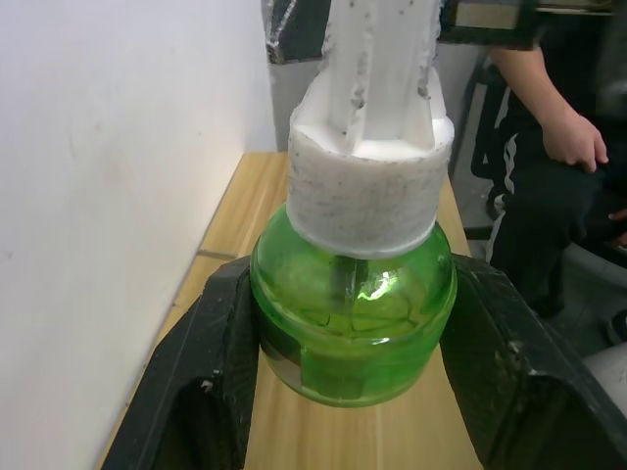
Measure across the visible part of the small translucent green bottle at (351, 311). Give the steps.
Real span ≈ 3.5 cm
Edge pixels: (257, 300), (444, 322)
Apparent span = √((444 - 257)² + (322 - 300)²) = 188 px
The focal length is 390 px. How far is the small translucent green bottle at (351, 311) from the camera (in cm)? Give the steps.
Distance from the camera = focal length × real span / apparent span = 390 × 3.5 / 188 = 7.3 cm
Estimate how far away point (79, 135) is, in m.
0.244
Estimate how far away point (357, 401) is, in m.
0.086
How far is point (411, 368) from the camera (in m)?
0.077
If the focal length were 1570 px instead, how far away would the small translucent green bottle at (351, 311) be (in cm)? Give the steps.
Distance from the camera = focal length × real span / apparent span = 1570 × 3.5 / 188 = 29.2 cm
